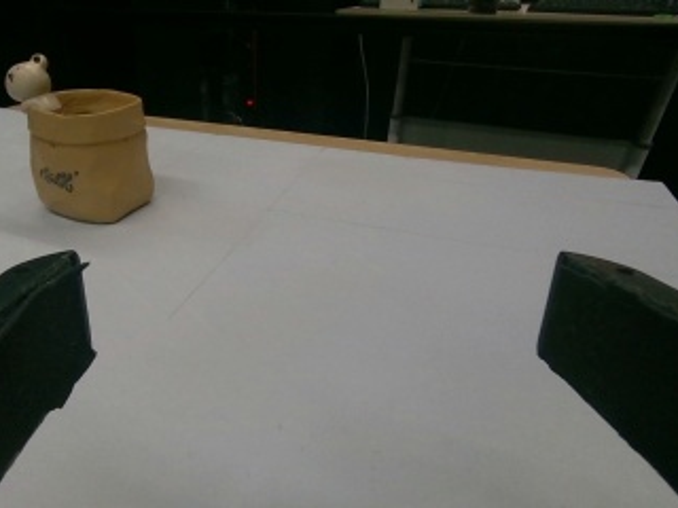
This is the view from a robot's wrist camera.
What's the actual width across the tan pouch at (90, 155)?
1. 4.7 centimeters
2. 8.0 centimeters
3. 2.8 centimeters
2
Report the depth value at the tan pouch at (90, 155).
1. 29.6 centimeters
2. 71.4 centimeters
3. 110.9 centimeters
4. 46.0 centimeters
1
